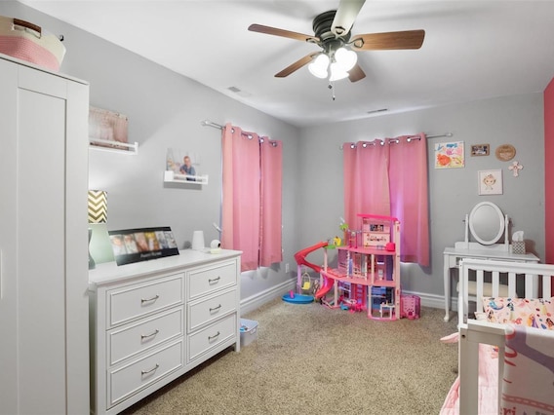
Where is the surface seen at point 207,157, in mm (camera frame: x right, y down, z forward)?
(-699, -507, 3083)

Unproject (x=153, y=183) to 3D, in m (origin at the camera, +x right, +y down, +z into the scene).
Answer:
(-1.03, -0.20, 2.58)

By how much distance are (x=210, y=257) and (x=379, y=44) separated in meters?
1.86

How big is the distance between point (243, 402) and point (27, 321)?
4.13 feet

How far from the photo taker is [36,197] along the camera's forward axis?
1467 mm

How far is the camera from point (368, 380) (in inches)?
83.4

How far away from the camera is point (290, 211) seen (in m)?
4.43

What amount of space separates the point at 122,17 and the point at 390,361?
122 inches

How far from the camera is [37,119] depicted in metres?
1.46

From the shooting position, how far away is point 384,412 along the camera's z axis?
179 centimetres

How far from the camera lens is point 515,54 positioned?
230 cm

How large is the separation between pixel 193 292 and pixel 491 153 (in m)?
3.44

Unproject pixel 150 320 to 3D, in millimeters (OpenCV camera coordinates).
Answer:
(-795, 718, 1946)

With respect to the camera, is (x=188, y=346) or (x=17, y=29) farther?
(x=188, y=346)

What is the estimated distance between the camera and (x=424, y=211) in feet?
11.6

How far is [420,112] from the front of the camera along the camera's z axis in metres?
3.69

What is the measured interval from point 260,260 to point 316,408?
2.01 metres

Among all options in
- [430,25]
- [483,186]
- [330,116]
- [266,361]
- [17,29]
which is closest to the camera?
[17,29]

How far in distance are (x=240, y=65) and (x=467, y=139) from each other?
2.70 m

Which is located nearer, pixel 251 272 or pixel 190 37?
pixel 190 37

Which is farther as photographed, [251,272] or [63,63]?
[251,272]

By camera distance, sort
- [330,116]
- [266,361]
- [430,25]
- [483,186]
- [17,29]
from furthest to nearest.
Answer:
1. [330,116]
2. [483,186]
3. [266,361]
4. [430,25]
5. [17,29]

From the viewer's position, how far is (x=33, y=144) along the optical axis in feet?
4.77
